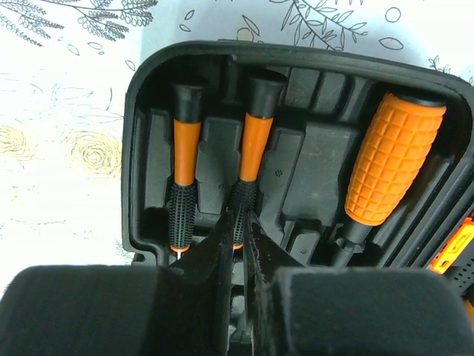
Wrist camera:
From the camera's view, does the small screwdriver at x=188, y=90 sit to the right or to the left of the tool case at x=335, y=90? left
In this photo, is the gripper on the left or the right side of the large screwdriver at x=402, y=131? left
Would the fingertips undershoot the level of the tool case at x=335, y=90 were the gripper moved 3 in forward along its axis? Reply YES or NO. NO
